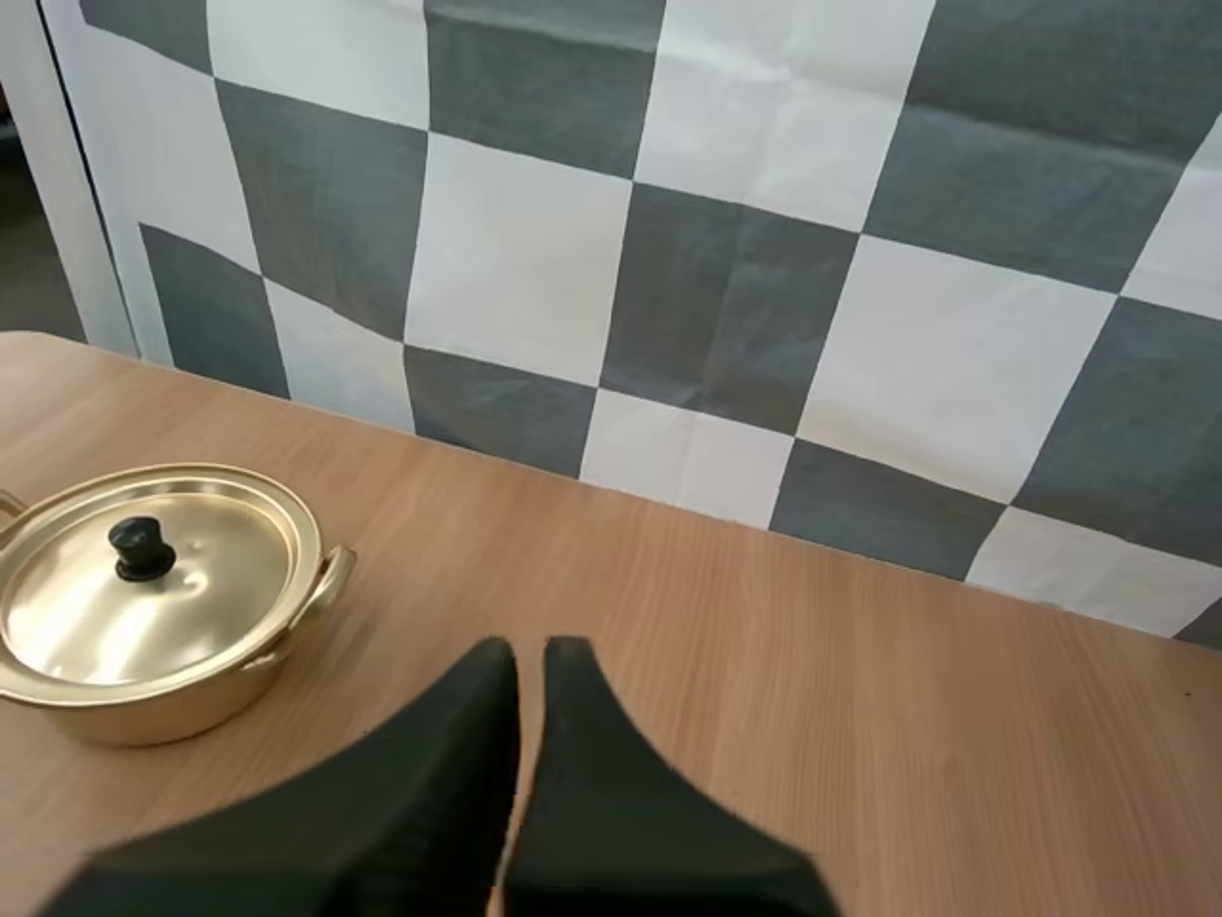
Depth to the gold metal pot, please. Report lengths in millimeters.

around 369 millimeters

